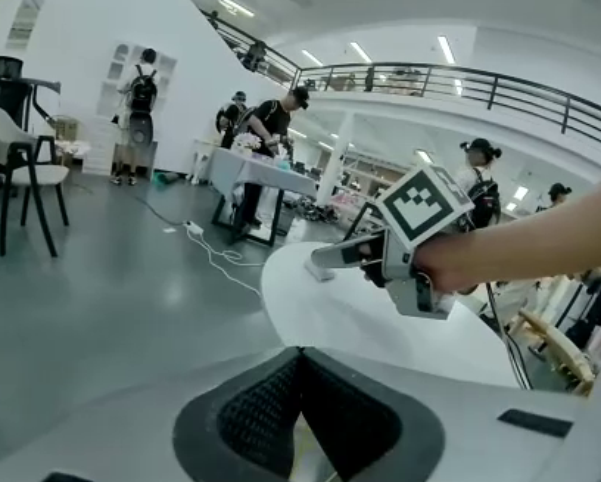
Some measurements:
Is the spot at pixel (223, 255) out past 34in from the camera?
Yes.
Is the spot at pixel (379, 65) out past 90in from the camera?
Yes.
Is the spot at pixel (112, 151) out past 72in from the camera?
Yes.
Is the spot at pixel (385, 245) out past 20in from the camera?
No.
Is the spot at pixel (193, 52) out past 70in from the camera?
Yes.
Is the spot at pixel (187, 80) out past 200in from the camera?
No.
